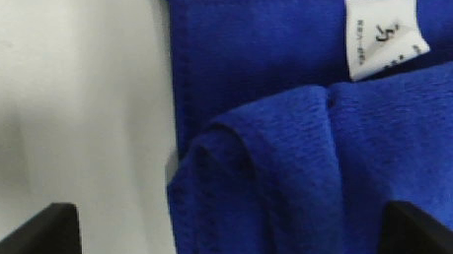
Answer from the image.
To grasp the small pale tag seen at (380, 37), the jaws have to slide right.
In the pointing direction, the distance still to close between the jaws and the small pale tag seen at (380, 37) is 2.3 inches.
